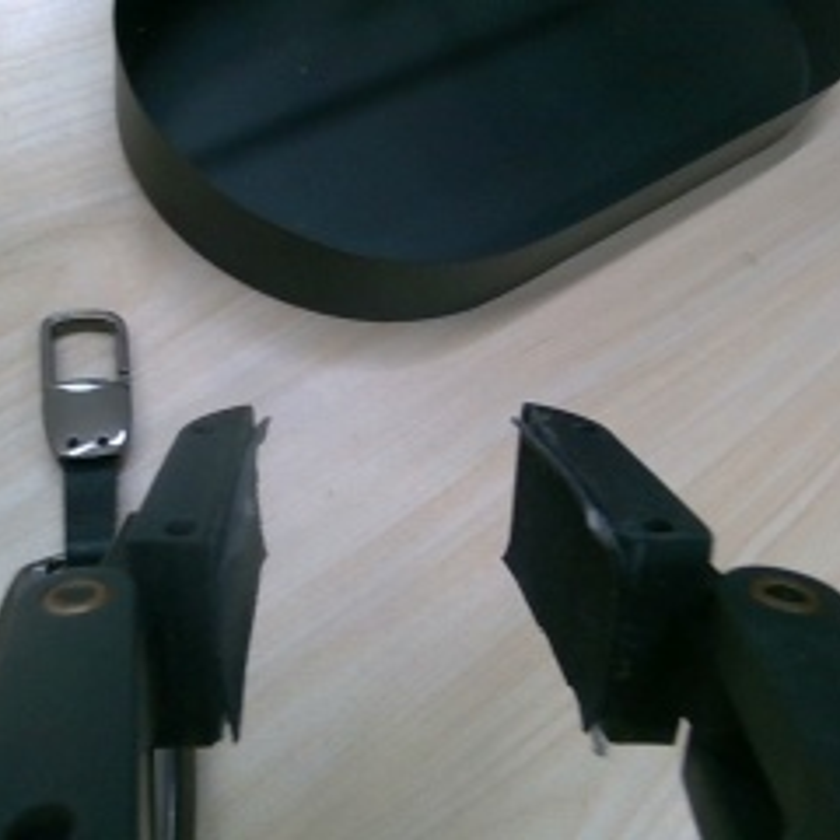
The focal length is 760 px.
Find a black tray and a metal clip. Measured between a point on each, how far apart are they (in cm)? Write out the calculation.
Black tray: at (390, 148), depth ≈ 24.2 cm
Metal clip: at (85, 400), depth ≈ 18.0 cm
Difference in the image plane ≈ 11.3 cm
Depth difference = 24.2 - 18.0 = 6.2 cm
Distance = √(difference in the image plane² + depth difference²) = √(11.3² + 6.2²) = 12.9 cm
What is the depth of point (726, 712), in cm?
6.8
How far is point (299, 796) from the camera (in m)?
0.16
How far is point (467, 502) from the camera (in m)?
0.20
